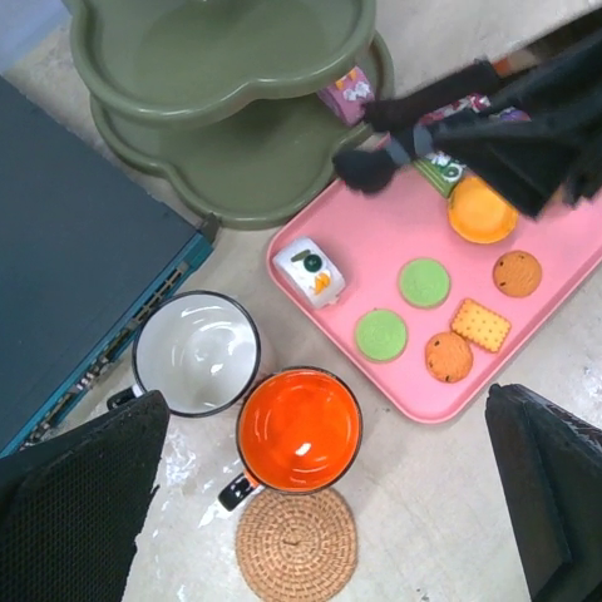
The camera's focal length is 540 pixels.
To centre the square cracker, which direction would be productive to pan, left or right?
Right

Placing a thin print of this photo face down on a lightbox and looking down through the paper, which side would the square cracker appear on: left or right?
Left

